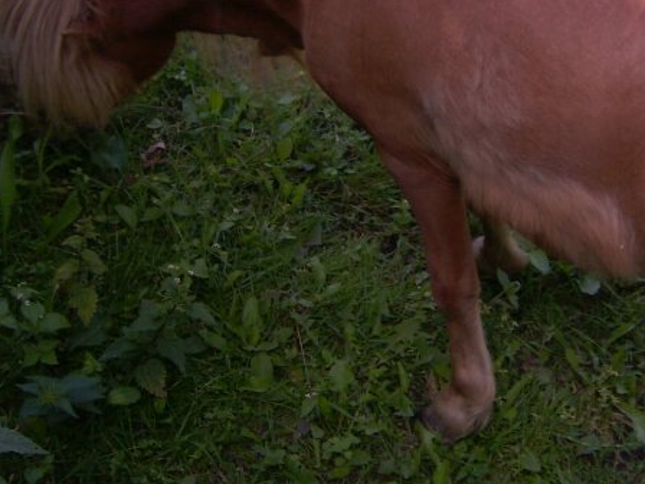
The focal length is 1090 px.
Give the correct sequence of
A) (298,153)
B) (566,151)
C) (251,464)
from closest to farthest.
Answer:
(566,151), (251,464), (298,153)

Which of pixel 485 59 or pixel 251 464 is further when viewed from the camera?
pixel 251 464

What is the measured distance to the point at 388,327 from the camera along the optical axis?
4062 mm

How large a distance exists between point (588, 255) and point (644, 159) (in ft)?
1.36

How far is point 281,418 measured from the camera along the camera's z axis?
12.6 feet

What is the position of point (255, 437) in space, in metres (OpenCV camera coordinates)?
(-0.21, 0.64, 3.77)

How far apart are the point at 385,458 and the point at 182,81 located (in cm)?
183

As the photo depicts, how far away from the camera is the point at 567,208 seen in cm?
314

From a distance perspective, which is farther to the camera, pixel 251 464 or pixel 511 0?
pixel 251 464

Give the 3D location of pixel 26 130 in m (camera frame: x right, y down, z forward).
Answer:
(-1.09, -0.42, 4.18)

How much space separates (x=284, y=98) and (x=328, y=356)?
1.19 metres

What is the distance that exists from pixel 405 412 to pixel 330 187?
1025 mm

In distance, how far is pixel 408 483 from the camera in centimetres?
371

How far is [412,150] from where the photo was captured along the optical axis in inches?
135

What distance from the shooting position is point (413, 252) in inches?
169

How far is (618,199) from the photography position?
3025 mm

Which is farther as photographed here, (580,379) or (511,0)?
(580,379)

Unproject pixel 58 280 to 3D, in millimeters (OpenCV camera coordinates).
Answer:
(-880, 121, 3839)

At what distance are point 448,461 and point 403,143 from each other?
1.10 m

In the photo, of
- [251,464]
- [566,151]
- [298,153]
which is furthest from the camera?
[298,153]

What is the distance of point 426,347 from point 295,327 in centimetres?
48

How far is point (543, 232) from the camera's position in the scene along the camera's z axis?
326cm

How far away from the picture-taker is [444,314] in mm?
3945
